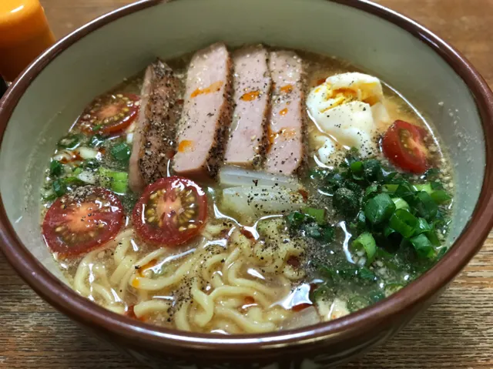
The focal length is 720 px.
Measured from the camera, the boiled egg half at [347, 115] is 28.5 centimetres away.
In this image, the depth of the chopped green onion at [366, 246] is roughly 24.6 centimetres.
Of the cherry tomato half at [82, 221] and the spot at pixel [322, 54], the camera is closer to the cherry tomato half at [82, 221].
